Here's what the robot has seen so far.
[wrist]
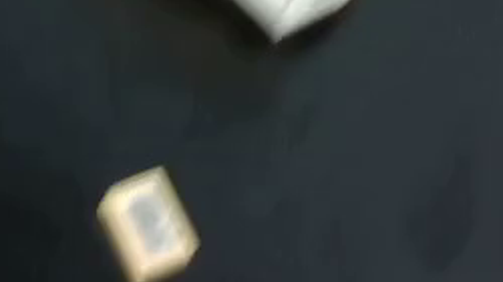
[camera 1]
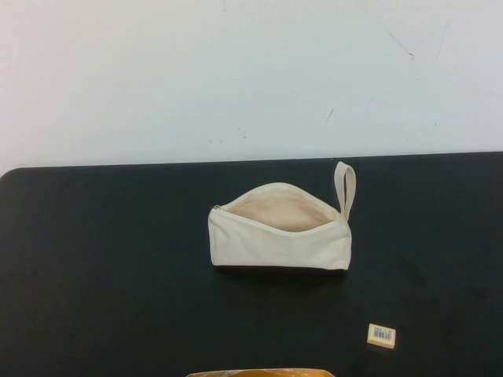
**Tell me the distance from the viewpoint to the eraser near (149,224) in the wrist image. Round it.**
The camera sees the eraser near (149,224) in the wrist image at a depth of 45cm.

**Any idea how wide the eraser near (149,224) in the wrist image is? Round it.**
For the eraser near (149,224) in the wrist image, the width is 3cm.

